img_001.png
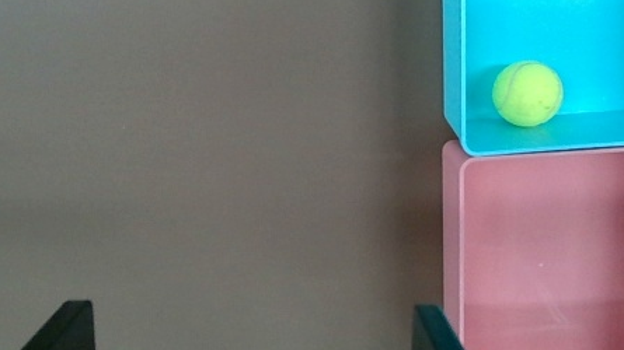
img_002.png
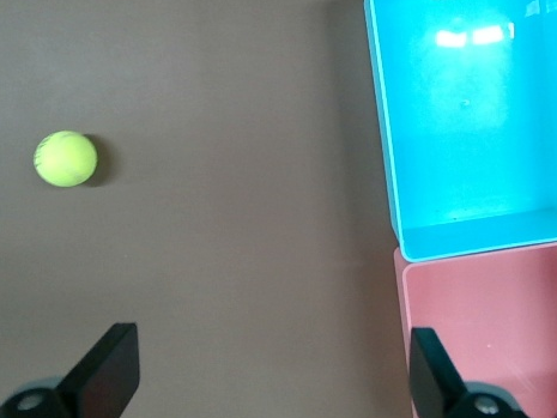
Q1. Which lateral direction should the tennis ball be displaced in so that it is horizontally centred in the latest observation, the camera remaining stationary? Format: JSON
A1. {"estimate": "right"}

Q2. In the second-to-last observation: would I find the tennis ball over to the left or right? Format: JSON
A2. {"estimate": "right"}

